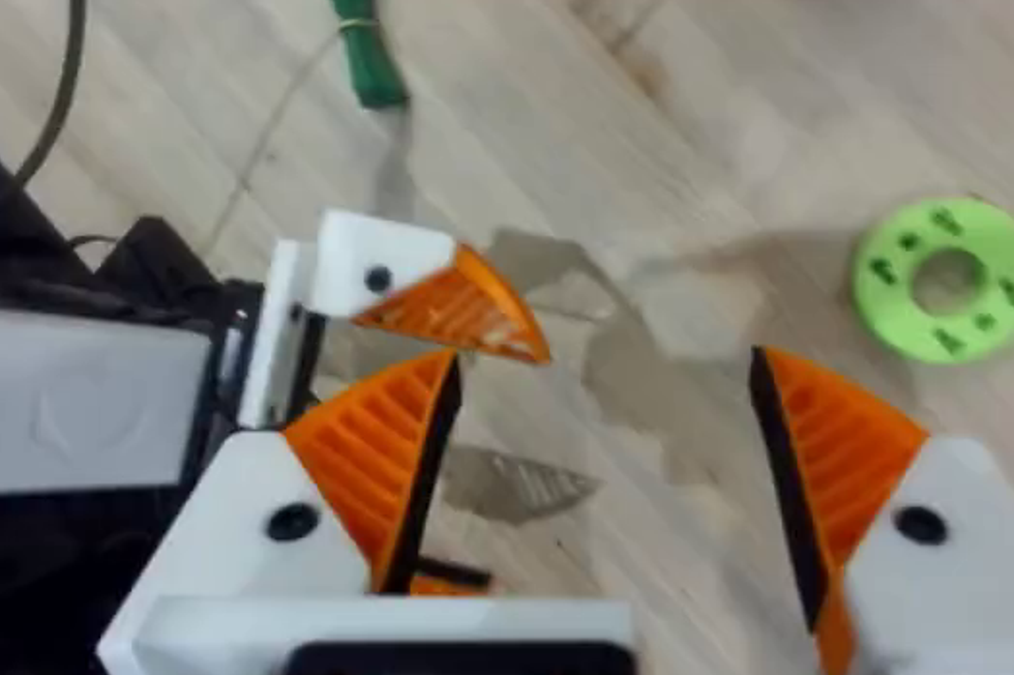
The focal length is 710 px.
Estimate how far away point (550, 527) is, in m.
0.452
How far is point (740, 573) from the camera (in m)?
0.430
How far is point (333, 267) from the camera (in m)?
0.264
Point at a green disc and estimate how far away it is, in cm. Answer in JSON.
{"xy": [935, 227], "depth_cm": 36.6}
